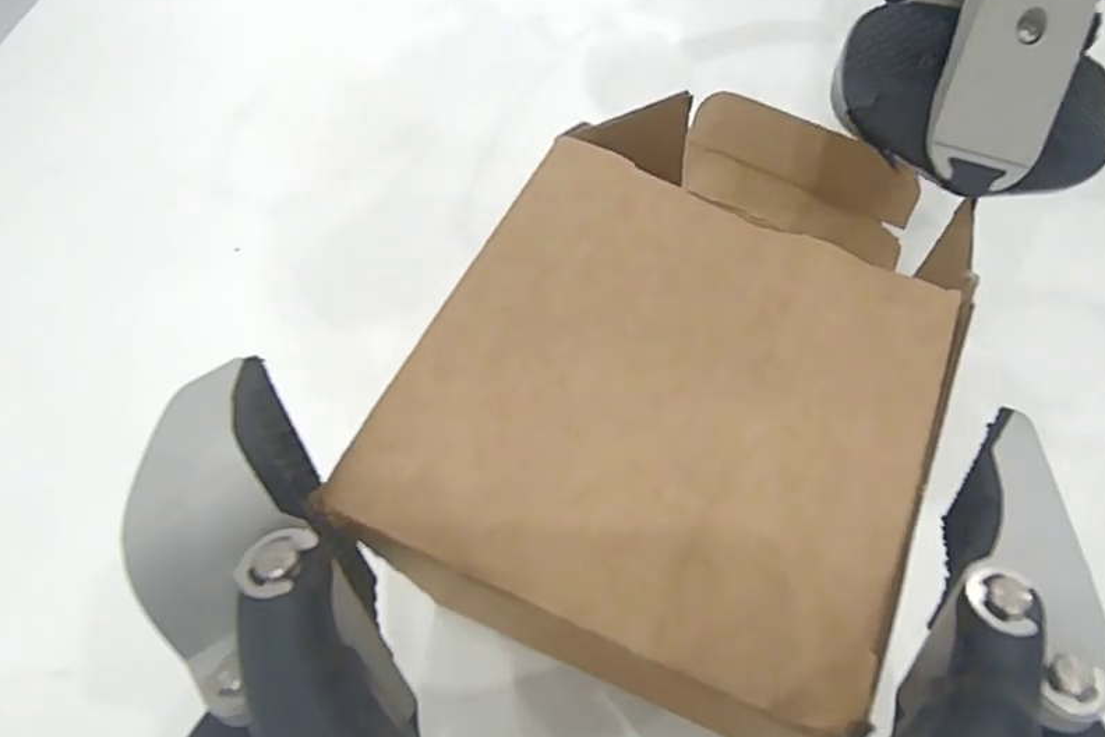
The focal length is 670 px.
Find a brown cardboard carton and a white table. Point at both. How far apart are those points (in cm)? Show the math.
Brown cardboard carton: at (662, 360), depth ≈ 10.3 cm
White table: at (216, 95), depth ≈ 23.2 cm
Offset in the image plane ≈ 18.6 cm
Depth offset = 23.2 - 10.3 = 12.9 cm
Straight-line distance = √(offset in the image plane² + depth offset²) = √(18.6² + 12.9²) = 22.6 cm
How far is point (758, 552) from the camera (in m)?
0.091
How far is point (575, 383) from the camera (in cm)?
9.9
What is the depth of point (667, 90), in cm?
25.2
